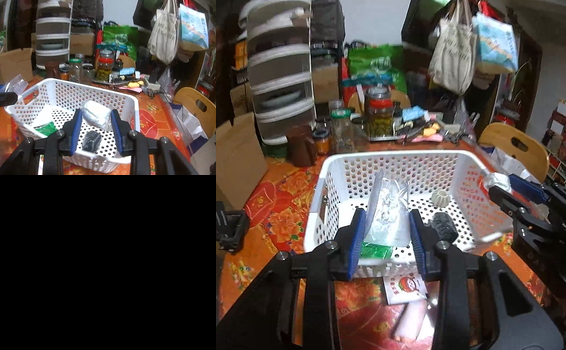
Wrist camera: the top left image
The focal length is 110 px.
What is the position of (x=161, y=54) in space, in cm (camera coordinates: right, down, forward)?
(41.5, -24.7, 71.8)

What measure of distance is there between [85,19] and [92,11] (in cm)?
12.1

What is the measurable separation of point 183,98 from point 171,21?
1.754 feet

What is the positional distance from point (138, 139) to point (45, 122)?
317 millimetres

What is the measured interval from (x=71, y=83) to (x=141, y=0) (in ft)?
2.81

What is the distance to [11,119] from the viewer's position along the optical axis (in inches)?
10.47

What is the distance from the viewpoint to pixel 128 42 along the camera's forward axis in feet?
3.31

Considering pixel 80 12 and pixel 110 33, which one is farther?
pixel 110 33

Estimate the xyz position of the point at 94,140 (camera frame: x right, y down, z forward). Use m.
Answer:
(-0.030, 0.131, 0.242)

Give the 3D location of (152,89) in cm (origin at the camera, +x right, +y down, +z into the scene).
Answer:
(28.9, 1.6, 65.6)

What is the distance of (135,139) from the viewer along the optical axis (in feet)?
0.23

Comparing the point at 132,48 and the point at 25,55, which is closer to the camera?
the point at 25,55

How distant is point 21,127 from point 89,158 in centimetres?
17.4

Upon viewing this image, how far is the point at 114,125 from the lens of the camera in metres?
0.10

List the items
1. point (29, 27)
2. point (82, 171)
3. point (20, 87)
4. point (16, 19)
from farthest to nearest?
1. point (29, 27)
2. point (16, 19)
3. point (82, 171)
4. point (20, 87)

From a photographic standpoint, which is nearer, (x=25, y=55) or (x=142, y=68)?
(x=25, y=55)

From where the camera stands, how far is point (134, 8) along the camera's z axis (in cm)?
110.6

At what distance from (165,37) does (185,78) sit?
17.97 inches

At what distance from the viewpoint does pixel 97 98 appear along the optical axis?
0.34 m

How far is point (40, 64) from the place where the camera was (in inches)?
23.29

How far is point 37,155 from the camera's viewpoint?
0.06 metres

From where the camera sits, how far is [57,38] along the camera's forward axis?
1.773ft

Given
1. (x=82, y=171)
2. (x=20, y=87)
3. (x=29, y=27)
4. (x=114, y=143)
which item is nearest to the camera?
(x=20, y=87)
